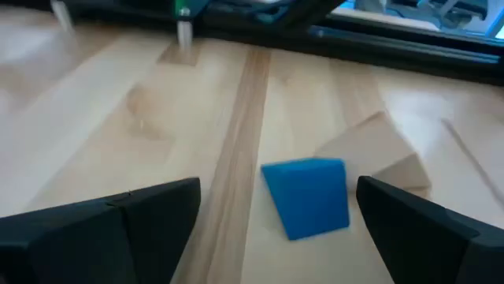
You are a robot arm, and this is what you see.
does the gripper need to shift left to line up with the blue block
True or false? false
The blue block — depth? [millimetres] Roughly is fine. That's 104 millimeters.
